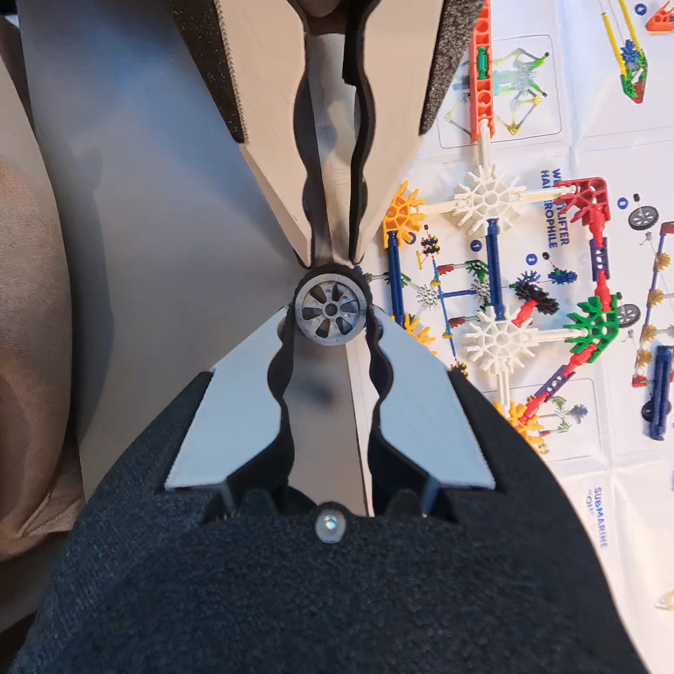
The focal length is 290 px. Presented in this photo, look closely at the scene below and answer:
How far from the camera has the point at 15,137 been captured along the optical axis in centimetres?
13.3

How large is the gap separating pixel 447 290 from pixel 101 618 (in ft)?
0.569

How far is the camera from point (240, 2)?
8.2 cm

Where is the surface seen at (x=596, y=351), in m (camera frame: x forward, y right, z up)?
(0.154, 0.137, -0.008)

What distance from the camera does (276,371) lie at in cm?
9.7

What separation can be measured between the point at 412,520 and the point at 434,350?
126 mm

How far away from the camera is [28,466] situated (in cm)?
14.0

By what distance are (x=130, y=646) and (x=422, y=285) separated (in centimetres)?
16.6

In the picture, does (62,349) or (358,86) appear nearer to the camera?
(358,86)

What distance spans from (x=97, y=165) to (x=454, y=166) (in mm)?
200

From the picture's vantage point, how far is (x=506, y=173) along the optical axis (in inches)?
6.55

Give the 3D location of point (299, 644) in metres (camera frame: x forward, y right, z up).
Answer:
(0.039, -0.005, -0.042)

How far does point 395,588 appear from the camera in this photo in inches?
1.74

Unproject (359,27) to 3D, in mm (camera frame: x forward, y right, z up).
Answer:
(89, 7, 95)

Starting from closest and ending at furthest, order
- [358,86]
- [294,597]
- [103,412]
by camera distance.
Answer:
[294,597] → [358,86] → [103,412]

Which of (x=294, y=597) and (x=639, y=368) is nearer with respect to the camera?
(x=294, y=597)

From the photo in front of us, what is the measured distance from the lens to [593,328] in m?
0.157

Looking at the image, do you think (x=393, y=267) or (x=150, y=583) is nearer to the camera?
(x=150, y=583)

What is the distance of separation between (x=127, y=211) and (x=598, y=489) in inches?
12.42

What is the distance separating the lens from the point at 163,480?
6.2cm

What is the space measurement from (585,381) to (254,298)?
0.652 feet

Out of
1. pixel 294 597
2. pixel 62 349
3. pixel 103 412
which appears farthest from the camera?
pixel 103 412

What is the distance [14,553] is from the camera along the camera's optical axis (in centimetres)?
16.8
